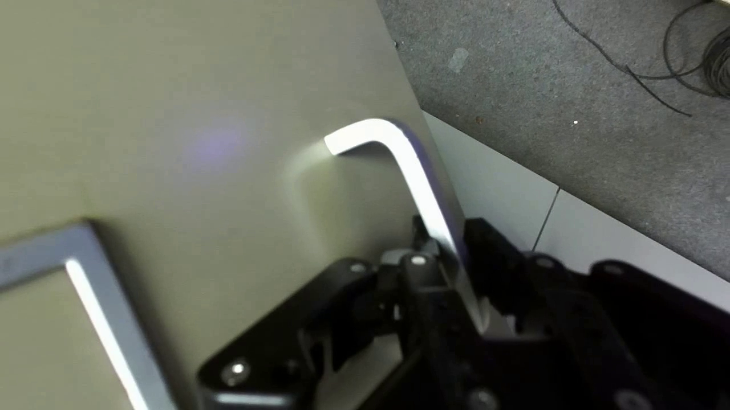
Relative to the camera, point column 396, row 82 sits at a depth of 9.1 inches.
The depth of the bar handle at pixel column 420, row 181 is 6.1 inches.
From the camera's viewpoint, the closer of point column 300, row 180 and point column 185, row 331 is point column 185, row 331.
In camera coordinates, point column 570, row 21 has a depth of 46.1 inches.
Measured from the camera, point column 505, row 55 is 50.1 inches away.
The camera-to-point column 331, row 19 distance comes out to 8.7 inches.
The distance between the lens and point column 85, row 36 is 5.9 inches.
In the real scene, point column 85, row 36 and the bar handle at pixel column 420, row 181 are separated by 5.2 inches, point to point.
